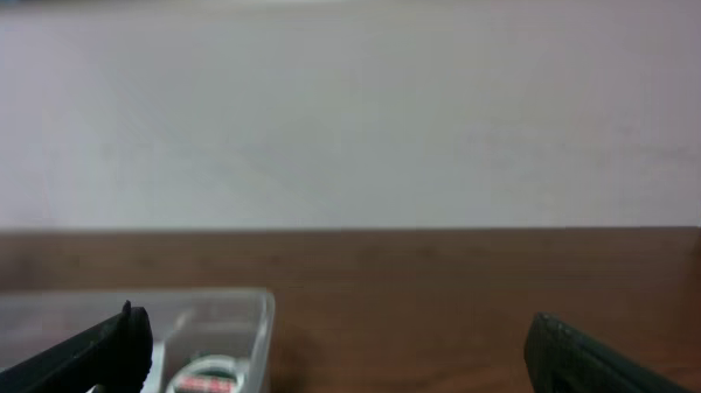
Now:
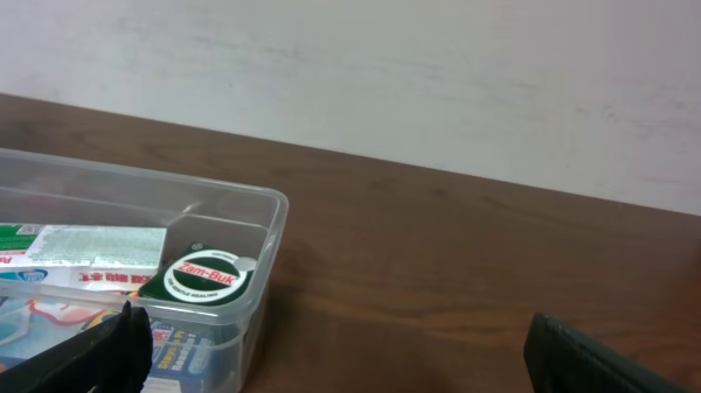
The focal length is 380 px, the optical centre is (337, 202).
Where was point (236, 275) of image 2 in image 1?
[234, 382]
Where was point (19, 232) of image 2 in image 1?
hidden
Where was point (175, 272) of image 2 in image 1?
[176, 389]
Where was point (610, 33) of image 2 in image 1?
[545, 82]
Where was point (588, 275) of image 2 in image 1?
[583, 310]
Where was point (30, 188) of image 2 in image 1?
[31, 327]
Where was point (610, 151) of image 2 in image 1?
[578, 182]
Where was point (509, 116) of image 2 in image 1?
[476, 168]
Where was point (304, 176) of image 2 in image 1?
[294, 260]
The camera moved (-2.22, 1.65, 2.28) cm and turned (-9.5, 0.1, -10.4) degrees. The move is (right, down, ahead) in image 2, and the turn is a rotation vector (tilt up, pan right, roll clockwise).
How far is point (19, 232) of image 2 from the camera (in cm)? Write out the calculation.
Same point in image 1: hidden, so can't triangulate
Estimated depth ≈ 27.5 cm
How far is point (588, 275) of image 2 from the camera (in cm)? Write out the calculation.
Same point in image 1: (583, 310)
Lens distortion: small
With the camera's turn undone = (583, 310) rotated by (9.5, -0.1, 10.4) degrees = (555, 285)
Parallax in x = 555 - 588 = -33 px
Pixels from centre = 555 - 337 = 218 px
Depth = (focal length × move right - pixels from centre × move ahead) / parallax = (380 × (-2.22) - 218 × 2.28) / (-33) = (-843.6 - 497.04) / (-33) = -1340.64 / (-33) = 40.6 cm
